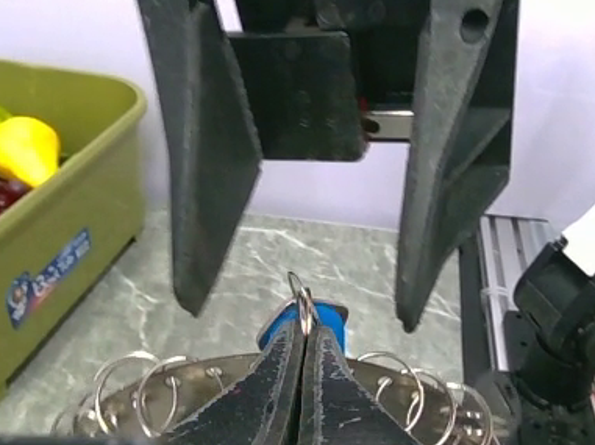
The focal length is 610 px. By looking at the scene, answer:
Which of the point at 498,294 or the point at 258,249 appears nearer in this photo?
the point at 498,294

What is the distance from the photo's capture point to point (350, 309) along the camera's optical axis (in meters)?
0.636

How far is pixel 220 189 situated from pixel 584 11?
587 millimetres

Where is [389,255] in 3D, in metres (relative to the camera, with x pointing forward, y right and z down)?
(0.719, 0.109, 0.039)

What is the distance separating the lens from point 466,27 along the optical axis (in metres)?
0.151

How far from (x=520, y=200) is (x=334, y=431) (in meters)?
0.748

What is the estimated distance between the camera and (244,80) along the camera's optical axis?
0.209m

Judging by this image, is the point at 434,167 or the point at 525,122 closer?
the point at 434,167

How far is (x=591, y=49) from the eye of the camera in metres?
0.655

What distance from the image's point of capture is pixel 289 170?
0.793 meters

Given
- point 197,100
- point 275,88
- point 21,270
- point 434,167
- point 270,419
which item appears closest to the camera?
point 270,419

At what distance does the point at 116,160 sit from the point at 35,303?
0.543 feet

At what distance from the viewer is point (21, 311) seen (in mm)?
517

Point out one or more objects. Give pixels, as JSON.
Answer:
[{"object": "small split ring", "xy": [302, 305]}]

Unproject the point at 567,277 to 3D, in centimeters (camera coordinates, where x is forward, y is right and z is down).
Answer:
(45.6, 20.8, 4.2)

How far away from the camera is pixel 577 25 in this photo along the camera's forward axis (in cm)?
64.4

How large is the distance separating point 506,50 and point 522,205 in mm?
648

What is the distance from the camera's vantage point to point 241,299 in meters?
0.647
